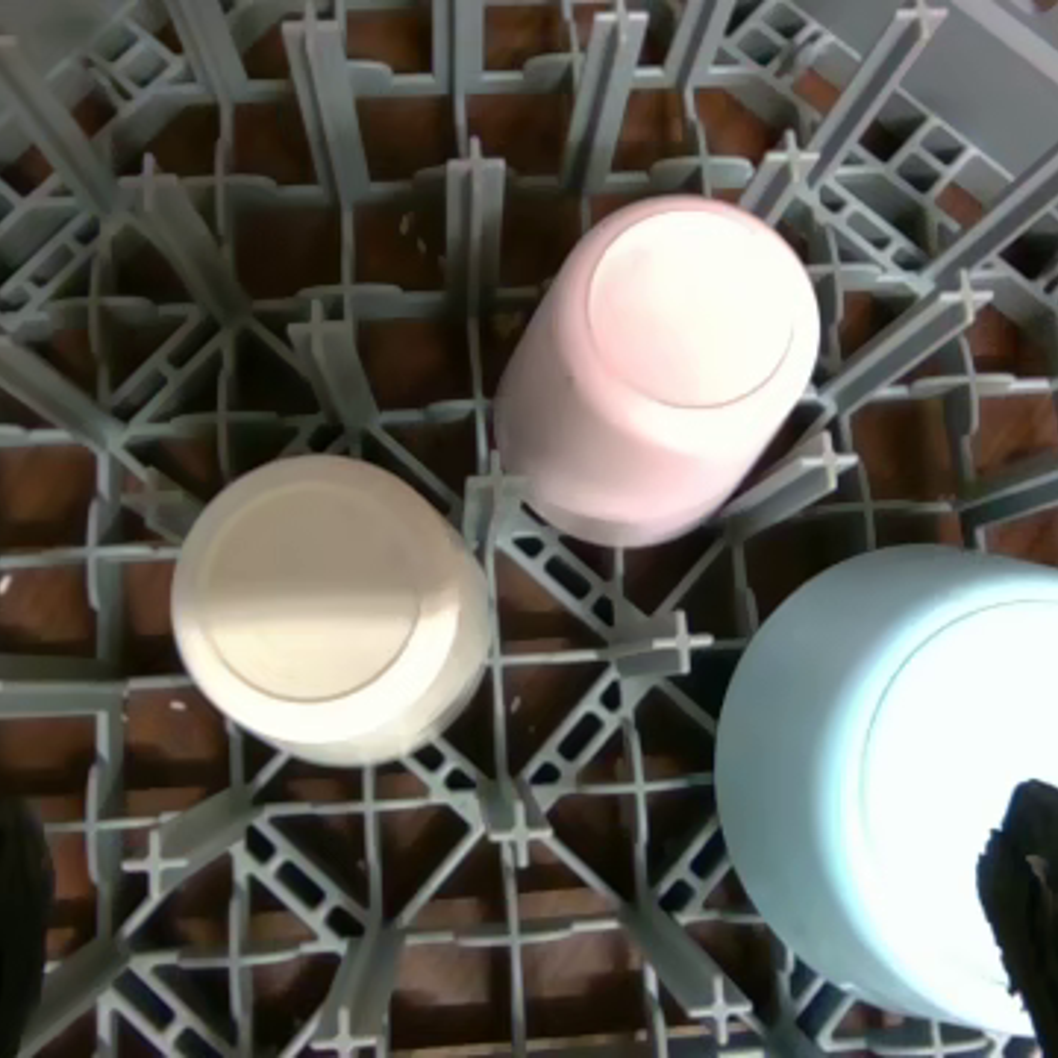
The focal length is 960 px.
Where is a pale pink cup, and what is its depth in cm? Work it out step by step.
Position in the image: (665, 357)
Edge pixels: (545, 298), (765, 445)
Span in the image = √((765 - 545)² + (445 - 298)²) = 265 px
Physical span ≈ 5.7 cm
Distance from the camera = focal length · physical span / span in the image = 960 · 5.7 / 265 = 20.6 cm
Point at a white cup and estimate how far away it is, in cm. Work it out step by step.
Position in the image: (330, 621)
Edge pixels: (227, 714), (433, 508)
Span in the image = √((433 - 227)² + (714 - 508)²) = 291 px
Physical span ≈ 5.7 cm
Distance from the camera = focal length · physical span / span in the image = 960 · 5.7 / 291 = 18.8 cm
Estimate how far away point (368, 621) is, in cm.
18.7
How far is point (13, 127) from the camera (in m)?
0.304
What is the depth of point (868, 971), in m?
0.208
